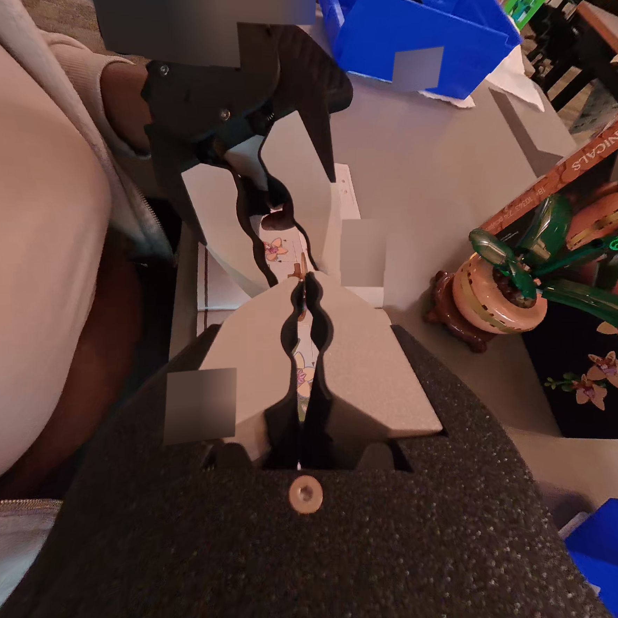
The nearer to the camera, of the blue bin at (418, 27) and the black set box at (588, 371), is the black set box.
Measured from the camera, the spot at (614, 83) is 1393 millimeters away.
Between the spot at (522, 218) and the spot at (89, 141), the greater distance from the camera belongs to the spot at (522, 218).
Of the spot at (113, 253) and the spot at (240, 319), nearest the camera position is the spot at (240, 319).
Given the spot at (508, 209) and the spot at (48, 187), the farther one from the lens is the spot at (508, 209).
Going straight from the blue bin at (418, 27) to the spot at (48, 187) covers 506 millimeters.
